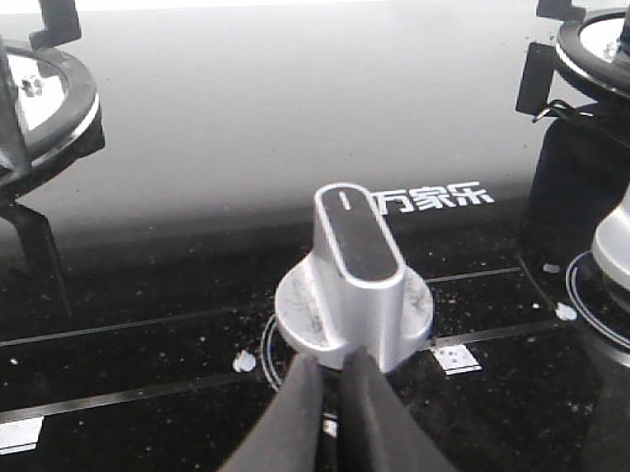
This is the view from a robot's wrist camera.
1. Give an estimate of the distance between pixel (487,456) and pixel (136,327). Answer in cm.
About 10.4 cm.
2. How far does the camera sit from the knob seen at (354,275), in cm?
Depth: 13.5 cm.
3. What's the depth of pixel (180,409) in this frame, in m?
Roughly 0.156 m.
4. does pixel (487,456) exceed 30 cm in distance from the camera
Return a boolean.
false
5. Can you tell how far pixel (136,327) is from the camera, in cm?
Depth: 18.1 cm.
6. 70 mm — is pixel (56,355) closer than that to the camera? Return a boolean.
false
